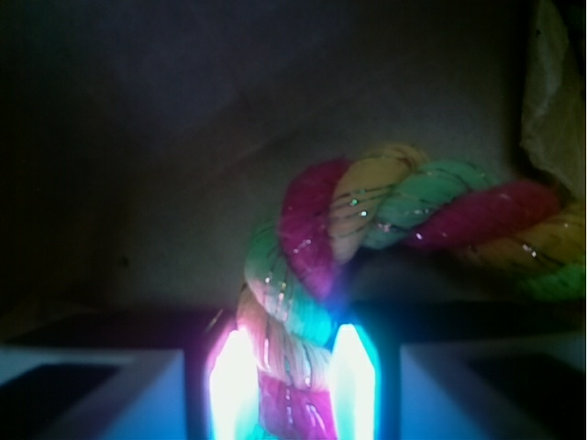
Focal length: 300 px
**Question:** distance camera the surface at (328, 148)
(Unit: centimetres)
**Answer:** 6.6

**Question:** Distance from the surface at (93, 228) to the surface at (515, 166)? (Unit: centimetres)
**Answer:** 9.4

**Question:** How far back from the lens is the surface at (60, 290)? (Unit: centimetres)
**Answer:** 6.9

